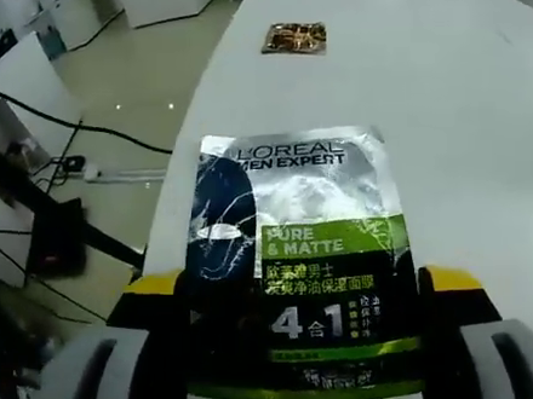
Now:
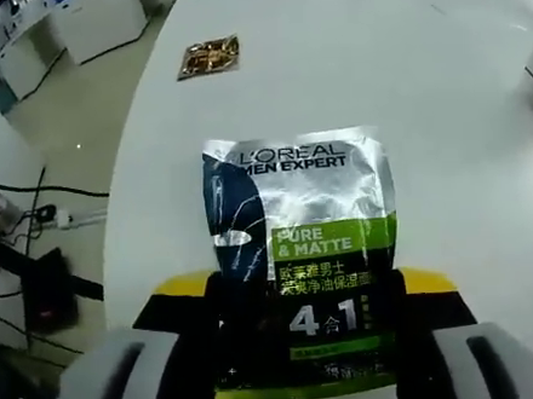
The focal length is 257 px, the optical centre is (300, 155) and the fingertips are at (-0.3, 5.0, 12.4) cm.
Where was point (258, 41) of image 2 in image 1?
[338, 33]
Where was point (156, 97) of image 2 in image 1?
[237, 66]
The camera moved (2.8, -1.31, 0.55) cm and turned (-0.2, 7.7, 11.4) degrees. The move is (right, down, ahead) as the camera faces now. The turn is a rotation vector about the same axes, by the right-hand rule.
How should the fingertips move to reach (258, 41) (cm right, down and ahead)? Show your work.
Match in image 1: (338, 33)
Lens distortion: too large to triangulate
Depth ≈ 25.4 cm
Right of the camera ≈ -4.5 cm
Down from the camera ≈ -12.3 cm
Offset = (right, down, depth) - fingertips = (-4.5, -12.3, 25.4) - (-0.3, 5.0, 12.4) = (-4.2, -17.3, 13.0) cm
Between the fingers? no
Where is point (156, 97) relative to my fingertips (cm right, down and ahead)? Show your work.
Match in image 1: (237, 66)
Lens distortion: too large to triangulate
Depth ≈ 20.7 cm
Right of the camera ≈ -13.4 cm
Down from the camera ≈ -5.4 cm
Offset = (right, down, depth) - fingertips = (-13.4, -5.4, 20.7) - (-0.3, 5.0, 12.4) = (-13.1, -10.4, 8.3) cm
Between the fingers? no
